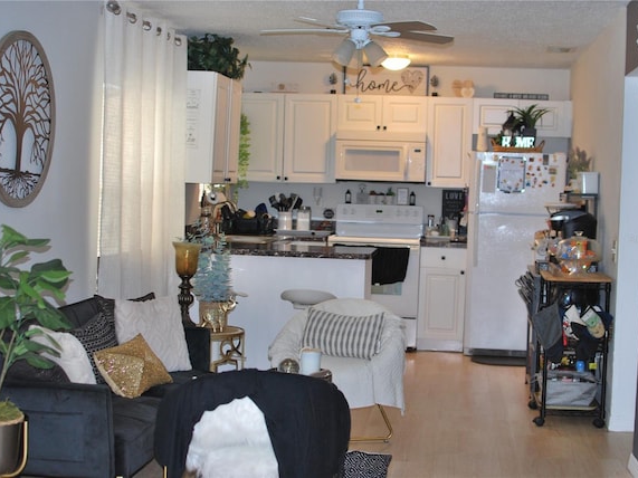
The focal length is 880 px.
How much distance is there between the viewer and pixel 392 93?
8100mm

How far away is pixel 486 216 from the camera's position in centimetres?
723

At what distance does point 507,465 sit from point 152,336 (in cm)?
199

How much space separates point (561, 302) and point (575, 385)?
1.75 ft

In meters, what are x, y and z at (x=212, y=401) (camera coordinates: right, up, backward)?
(-0.37, -0.57, -3.06)

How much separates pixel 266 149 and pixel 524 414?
3.56 meters

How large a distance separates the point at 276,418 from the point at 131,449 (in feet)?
2.67

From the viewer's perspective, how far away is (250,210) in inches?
335

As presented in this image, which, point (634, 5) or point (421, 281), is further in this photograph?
point (421, 281)

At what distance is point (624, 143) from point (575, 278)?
0.87 metres

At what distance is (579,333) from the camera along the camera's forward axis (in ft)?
17.5

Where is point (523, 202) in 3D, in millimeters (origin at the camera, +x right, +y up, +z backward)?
(1675, 298, -7198)

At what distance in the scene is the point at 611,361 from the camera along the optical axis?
5382 millimetres

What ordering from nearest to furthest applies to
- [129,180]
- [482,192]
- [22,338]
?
[22,338] → [129,180] → [482,192]

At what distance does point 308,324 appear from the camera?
5.08 m

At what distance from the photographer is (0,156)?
4050 millimetres

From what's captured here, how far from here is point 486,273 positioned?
287 inches

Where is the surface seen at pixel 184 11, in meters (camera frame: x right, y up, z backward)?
(-0.91, 1.54, -5.94)

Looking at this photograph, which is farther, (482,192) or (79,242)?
(482,192)

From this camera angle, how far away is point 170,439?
3.10 meters

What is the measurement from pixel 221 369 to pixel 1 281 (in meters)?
3.33

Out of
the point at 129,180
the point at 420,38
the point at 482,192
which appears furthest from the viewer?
the point at 482,192

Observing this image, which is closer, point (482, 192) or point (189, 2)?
point (189, 2)
